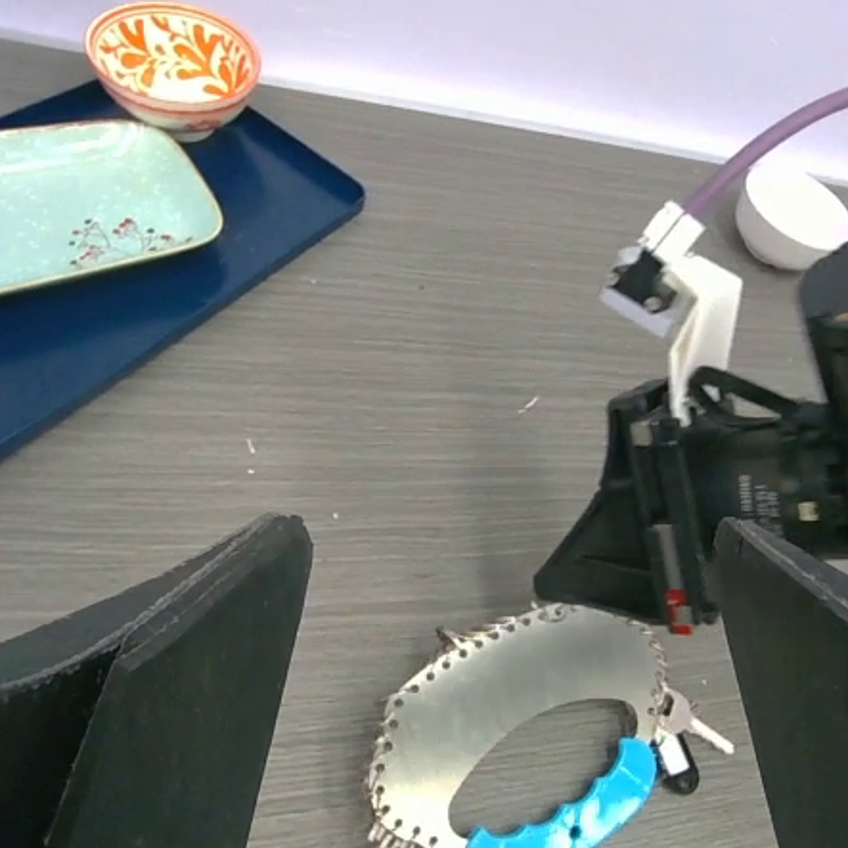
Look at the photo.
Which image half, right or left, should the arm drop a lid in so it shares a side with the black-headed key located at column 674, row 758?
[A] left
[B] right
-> B
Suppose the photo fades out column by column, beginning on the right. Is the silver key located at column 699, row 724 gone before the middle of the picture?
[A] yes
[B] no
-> A
